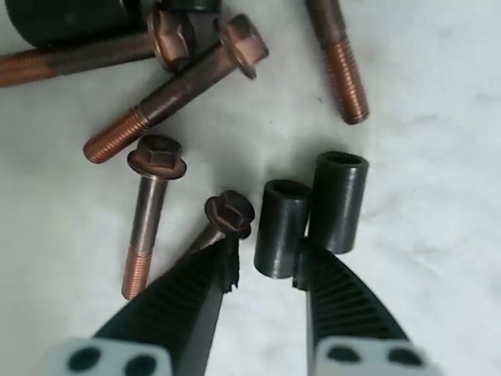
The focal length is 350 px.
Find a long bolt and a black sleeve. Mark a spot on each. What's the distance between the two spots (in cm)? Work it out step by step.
Long bolt: at (77, 59), depth ≈ 11.2 cm
Black sleeve: at (63, 19), depth ≈ 10.4 cm
Offset across the image ≈ 0.8 cm
Depth offset = 11.2 - 10.4 = 0.8 cm
Distance = sqrt(offset across the image^2 + depth offset^2) = sqrt(0.8^2 + 0.8^2) = 1.1 cm
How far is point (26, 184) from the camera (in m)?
0.141
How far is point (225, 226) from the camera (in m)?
0.126
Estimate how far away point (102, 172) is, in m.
0.138
